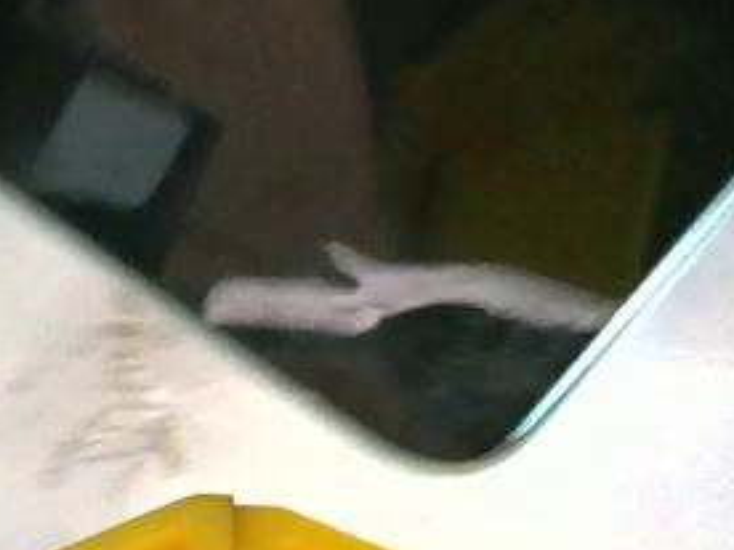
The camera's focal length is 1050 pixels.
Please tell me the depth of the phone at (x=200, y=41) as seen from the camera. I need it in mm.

132 millimeters

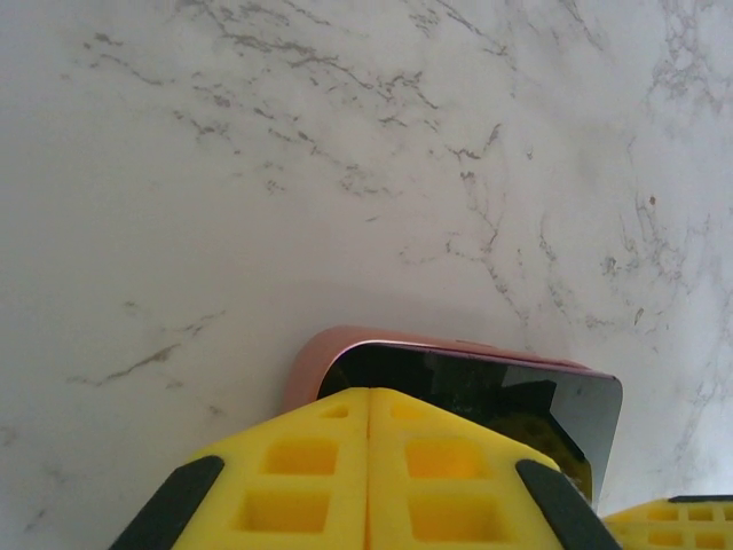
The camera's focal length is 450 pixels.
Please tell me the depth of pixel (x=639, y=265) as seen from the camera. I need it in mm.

237 millimeters

